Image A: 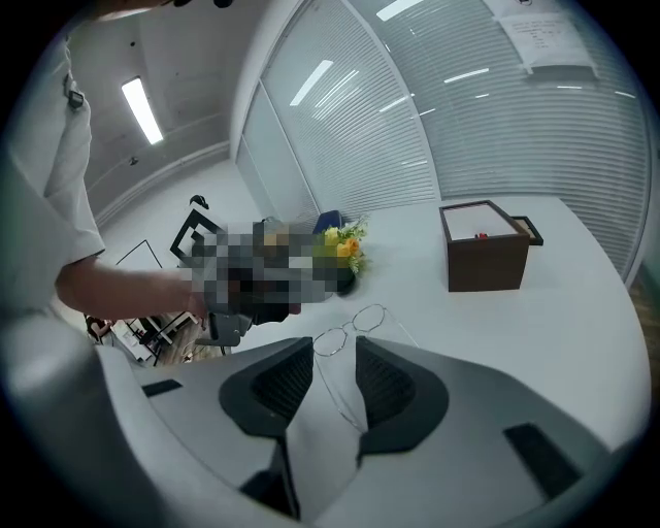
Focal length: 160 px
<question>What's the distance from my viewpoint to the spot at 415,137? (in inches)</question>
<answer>23.1 inches</answer>
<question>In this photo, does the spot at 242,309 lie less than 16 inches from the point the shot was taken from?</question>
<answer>Yes</answer>
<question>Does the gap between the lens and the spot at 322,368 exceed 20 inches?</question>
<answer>No</answer>
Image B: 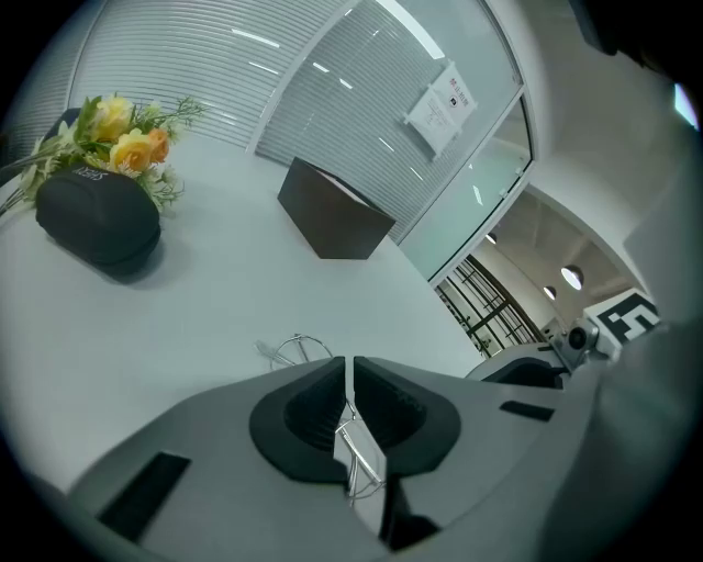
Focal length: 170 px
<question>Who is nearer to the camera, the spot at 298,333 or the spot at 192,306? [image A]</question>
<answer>The spot at 192,306</answer>
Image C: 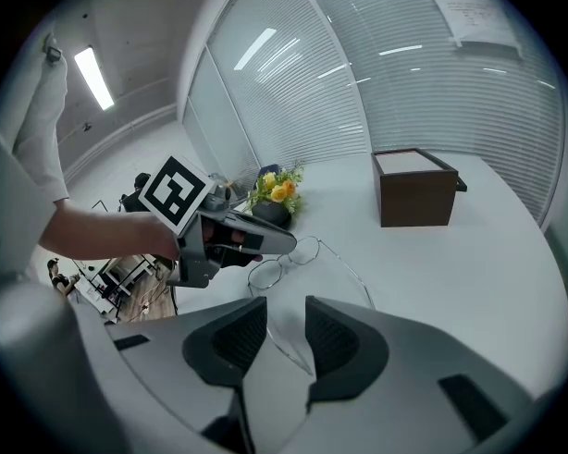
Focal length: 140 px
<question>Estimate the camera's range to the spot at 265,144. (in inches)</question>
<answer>46.8 inches</answer>
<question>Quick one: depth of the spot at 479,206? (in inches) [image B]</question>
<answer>53.6 inches</answer>
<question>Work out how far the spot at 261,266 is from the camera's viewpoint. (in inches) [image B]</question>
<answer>6.6 inches</answer>
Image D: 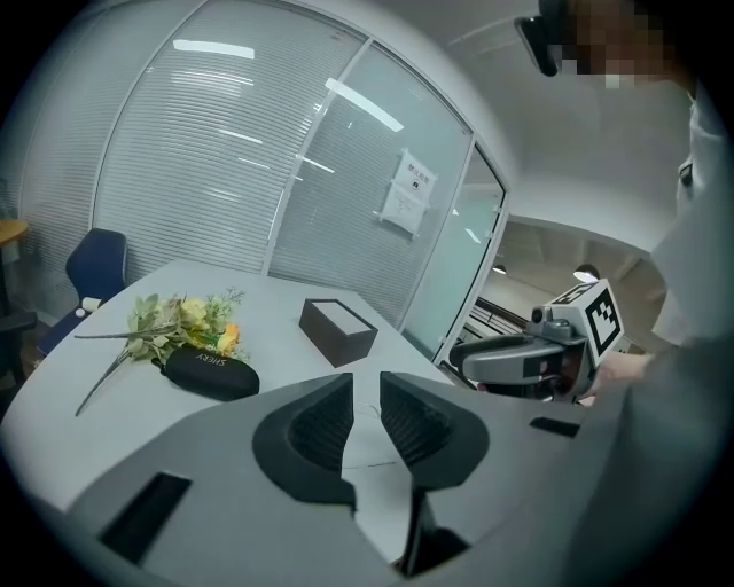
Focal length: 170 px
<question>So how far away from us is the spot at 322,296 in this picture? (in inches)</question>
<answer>33.1 inches</answer>
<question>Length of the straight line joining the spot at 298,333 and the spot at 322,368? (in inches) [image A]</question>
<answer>4.0 inches</answer>
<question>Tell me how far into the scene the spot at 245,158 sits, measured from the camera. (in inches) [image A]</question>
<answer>84.8 inches</answer>
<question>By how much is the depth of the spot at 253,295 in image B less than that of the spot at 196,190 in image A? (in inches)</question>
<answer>88.1 inches</answer>
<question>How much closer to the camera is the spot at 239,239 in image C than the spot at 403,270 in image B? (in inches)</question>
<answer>10.2 inches</answer>
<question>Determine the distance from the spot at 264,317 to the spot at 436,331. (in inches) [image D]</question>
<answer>74.3 inches</answer>
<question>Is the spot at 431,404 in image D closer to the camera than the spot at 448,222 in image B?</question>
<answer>Yes</answer>
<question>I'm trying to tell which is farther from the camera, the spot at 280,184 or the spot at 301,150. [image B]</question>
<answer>The spot at 301,150</answer>
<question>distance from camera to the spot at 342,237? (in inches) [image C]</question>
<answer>9.8 inches</answer>
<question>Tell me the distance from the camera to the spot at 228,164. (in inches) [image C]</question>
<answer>76.4 inches</answer>
